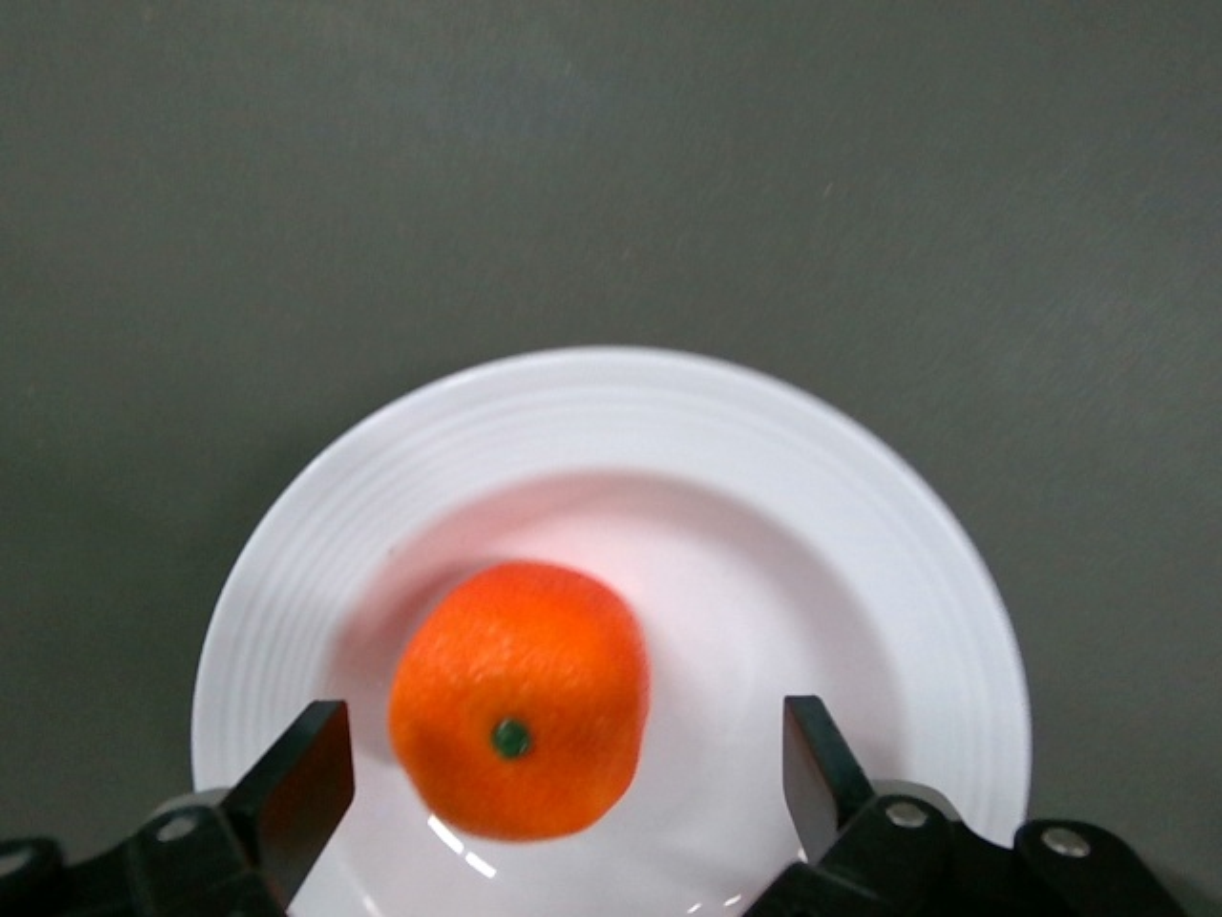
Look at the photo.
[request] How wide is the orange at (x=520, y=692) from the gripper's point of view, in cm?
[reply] Roughly 6.3 cm.
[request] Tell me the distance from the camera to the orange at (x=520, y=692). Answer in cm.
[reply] That's 16.9 cm.
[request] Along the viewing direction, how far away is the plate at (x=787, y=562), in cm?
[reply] The plate at (x=787, y=562) sits about 19.9 cm away.
